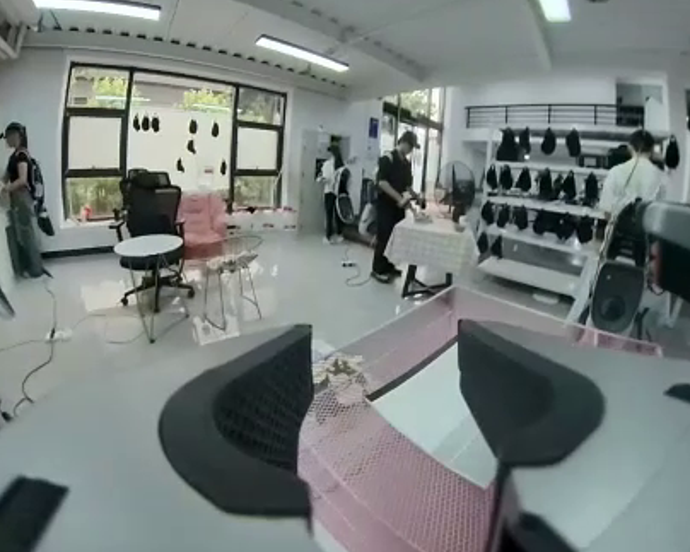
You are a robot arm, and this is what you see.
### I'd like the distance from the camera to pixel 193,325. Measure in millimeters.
around 2089 millimeters

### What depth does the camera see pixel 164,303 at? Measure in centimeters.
around 230.6 centimeters

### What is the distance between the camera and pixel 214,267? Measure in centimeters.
around 197.2 centimeters

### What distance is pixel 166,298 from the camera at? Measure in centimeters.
around 238.7 centimeters

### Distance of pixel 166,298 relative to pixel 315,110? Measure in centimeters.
around 424.0 centimeters

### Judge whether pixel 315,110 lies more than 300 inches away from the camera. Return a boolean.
false

